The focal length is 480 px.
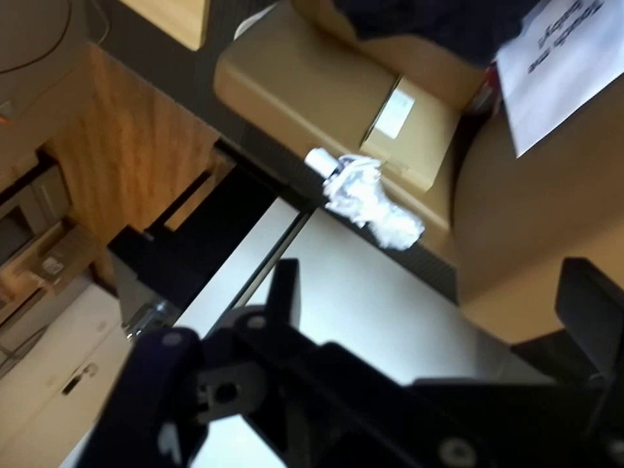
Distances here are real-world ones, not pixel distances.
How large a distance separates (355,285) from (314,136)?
56.18 inches

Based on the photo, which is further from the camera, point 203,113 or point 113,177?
point 113,177

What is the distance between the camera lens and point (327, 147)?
0.970 m

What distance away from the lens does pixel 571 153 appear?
0.636 metres

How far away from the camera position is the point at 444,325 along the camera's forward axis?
7.706 ft

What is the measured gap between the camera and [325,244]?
93.82 inches

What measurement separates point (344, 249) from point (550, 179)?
1757 millimetres

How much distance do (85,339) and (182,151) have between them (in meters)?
2.927

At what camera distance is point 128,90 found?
2.491m

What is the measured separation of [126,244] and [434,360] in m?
1.478

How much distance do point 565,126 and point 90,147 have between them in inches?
121.38

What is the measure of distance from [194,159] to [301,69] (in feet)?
5.712

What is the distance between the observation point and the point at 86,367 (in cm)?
459.0

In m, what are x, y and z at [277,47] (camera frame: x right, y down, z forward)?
(-0.072, -0.402, 1.037)

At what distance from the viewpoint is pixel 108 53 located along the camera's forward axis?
233.0 centimetres

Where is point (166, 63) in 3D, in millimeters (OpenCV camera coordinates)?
(-636, -752, 2151)

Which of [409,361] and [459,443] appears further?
[409,361]

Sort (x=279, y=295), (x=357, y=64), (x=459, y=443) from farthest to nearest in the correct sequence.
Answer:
(x=357, y=64) > (x=279, y=295) > (x=459, y=443)

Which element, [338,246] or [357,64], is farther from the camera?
[338,246]

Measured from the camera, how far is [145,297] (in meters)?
2.126

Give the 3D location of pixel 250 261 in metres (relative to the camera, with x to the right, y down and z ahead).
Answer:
(-0.278, 0.126, 2.201)

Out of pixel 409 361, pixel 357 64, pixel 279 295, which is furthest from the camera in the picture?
pixel 409 361

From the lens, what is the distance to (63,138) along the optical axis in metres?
3.212
